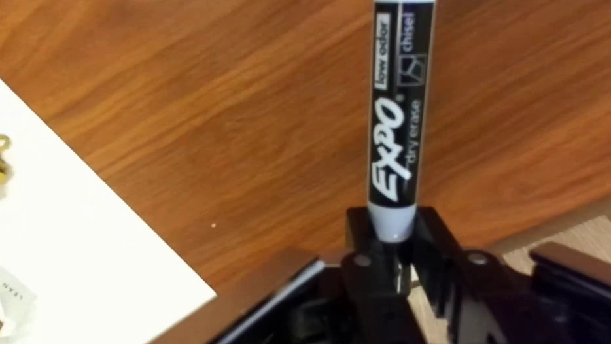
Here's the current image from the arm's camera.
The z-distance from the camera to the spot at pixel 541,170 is 10 inches.
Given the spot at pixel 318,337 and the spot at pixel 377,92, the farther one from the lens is the spot at pixel 377,92.
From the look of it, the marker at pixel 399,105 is 5 inches from the camera.
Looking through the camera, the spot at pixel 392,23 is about 5 inches away.
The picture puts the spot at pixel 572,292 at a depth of 4 inches.
